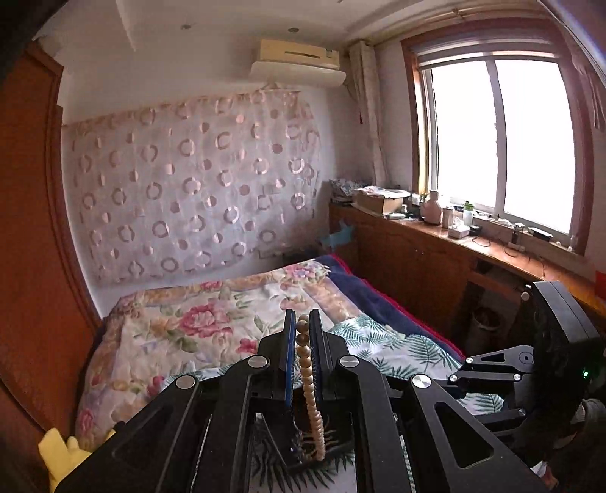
**So how far away from us is the spot at pixel <491, 194> in this picture? A rough figure will do.**
The estimated depth of the spot at pixel <491, 194> from the camera is 1.3 m.

**Of the two, the spot at pixel <419, 234> and the spot at pixel <450, 192>, which one is farther back?**
Measured from the camera, the farther of the spot at pixel <419, 234> and the spot at pixel <450, 192> is the spot at pixel <450, 192>.

**Next: the spot at pixel <324, 399> or the spot at pixel <312, 198>, which is closer to the camera?**
Between the spot at pixel <324, 399> and the spot at pixel <312, 198>, the one more in the foreground is the spot at pixel <324, 399>.

**What's the camera depth reading for the spot at pixel <195, 233>? A rough figure will do.**
From the viewpoint of this photo, the spot at pixel <195, 233> is 1.8 m away.

